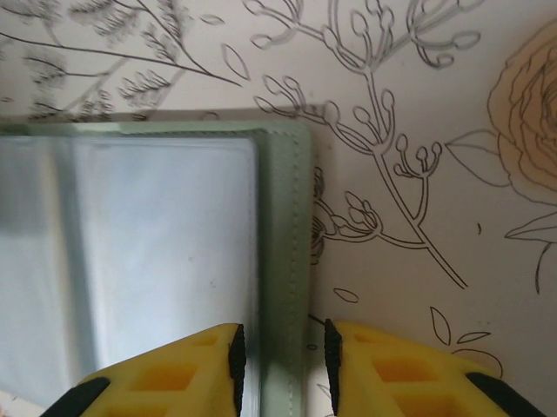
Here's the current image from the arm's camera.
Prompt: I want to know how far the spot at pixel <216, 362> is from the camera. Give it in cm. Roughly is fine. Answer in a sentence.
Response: Measured from the camera, the spot at pixel <216, 362> is 7 centimetres away.

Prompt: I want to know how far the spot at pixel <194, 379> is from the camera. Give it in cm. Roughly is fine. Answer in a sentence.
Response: Measured from the camera, the spot at pixel <194, 379> is 6 centimetres away.

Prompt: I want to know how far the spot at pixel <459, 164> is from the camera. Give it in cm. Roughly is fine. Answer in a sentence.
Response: Measured from the camera, the spot at pixel <459, 164> is 8 centimetres away.

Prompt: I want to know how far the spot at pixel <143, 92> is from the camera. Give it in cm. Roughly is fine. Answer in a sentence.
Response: Measured from the camera, the spot at pixel <143, 92> is 10 centimetres away.

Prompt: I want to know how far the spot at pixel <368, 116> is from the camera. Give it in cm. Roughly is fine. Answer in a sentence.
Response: Measured from the camera, the spot at pixel <368, 116> is 8 centimetres away.

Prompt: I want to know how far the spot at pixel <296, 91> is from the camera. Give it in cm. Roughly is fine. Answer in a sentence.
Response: Measured from the camera, the spot at pixel <296, 91> is 9 centimetres away.

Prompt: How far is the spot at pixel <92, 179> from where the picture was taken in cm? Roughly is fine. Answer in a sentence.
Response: Judging by eye, the spot at pixel <92, 179> is 11 centimetres from the camera.

